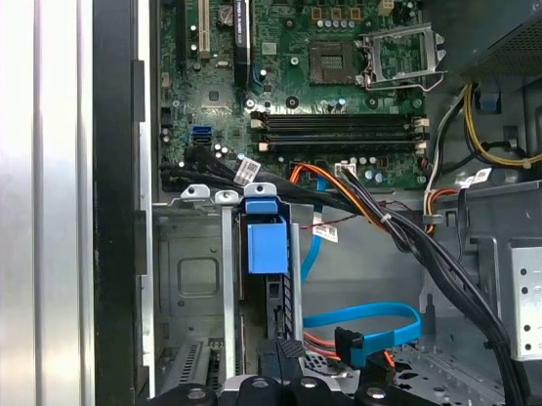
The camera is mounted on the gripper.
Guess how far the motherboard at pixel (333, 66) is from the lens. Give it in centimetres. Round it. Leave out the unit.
36
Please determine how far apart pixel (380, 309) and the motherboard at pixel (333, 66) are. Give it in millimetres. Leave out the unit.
228
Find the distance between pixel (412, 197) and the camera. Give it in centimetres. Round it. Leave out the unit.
37
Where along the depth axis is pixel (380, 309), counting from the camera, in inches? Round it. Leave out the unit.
9
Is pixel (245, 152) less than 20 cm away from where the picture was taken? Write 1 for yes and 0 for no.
0
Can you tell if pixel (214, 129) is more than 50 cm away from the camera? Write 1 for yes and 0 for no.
0
